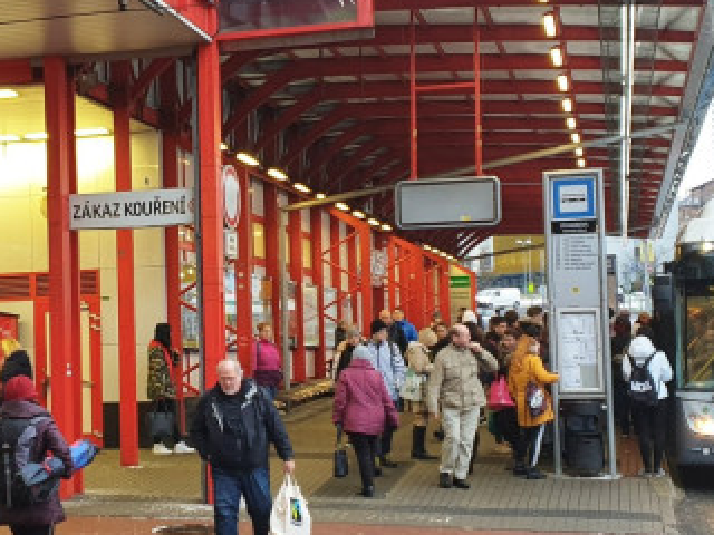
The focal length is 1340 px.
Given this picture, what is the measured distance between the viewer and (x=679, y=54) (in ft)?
63.7

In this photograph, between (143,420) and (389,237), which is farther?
(389,237)

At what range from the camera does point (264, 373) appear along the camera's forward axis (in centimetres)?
1458

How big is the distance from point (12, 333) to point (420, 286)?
29805 millimetres

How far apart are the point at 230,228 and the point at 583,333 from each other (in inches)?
158

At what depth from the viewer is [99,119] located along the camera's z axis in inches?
696

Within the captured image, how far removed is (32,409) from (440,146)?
73.2 ft

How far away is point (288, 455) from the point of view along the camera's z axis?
9.38 metres

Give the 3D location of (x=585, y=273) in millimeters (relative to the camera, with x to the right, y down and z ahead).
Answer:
(2483, 56, 14848)

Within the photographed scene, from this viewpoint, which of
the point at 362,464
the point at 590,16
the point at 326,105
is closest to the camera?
the point at 362,464

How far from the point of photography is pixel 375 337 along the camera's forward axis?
15.6m

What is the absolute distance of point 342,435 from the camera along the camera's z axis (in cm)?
1468

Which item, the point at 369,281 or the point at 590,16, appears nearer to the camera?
the point at 590,16

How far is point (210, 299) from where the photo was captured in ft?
43.7

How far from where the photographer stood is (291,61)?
1903 centimetres

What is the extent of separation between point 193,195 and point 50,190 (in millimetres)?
1822

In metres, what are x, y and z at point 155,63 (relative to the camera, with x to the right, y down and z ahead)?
(-2.52, -2.55, 16.63)

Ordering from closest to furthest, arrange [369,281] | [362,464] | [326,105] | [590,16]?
[362,464] < [590,16] < [326,105] < [369,281]

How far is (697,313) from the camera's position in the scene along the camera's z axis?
13.8 metres

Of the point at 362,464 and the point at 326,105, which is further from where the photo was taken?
the point at 326,105

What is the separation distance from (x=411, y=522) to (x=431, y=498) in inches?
57.4

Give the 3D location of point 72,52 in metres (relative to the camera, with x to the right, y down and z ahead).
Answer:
(-3.01, -2.28, 14.00)

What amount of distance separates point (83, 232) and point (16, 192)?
1.23 meters
